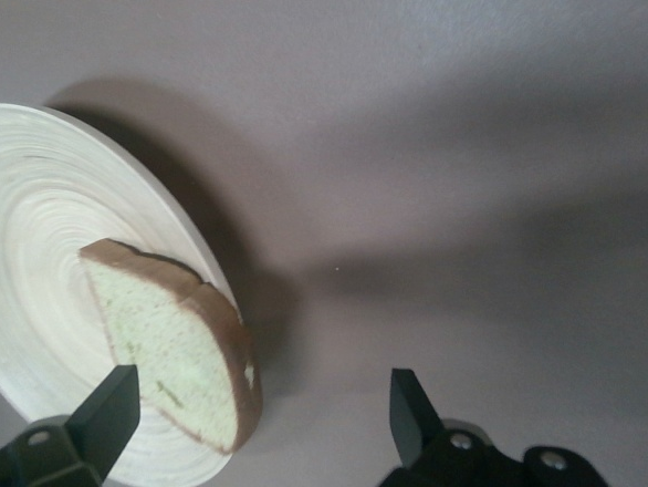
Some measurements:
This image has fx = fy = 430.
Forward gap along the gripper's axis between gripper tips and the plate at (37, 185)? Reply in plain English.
In the pointing direction, the distance still to close between the jaws and the plate at (37, 185) is 14.2 centimetres.
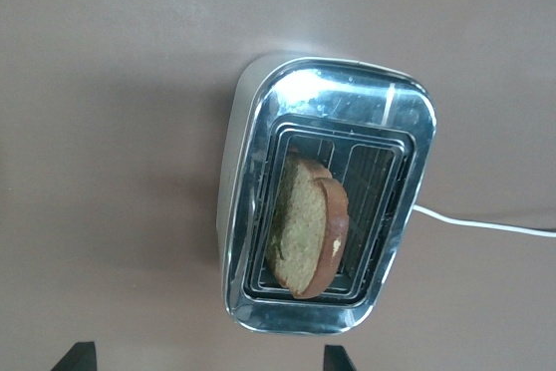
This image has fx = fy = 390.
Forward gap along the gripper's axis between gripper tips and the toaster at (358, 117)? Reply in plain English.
In the pointing direction, the distance still to close between the jaws and the toaster at (358, 117) is 14.1 centimetres.
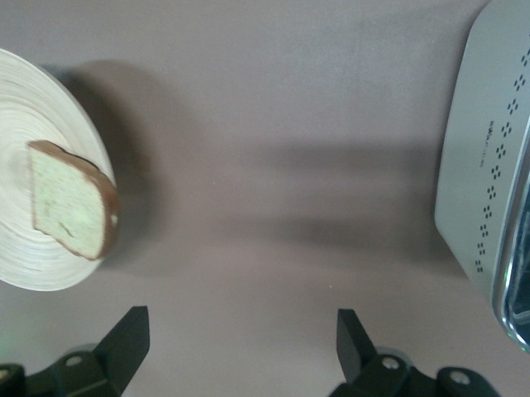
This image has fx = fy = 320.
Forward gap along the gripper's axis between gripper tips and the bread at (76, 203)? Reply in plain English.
In the pointing direction, the distance still to close between the jaws and the bread at (76, 203) is 20.3 centimetres.
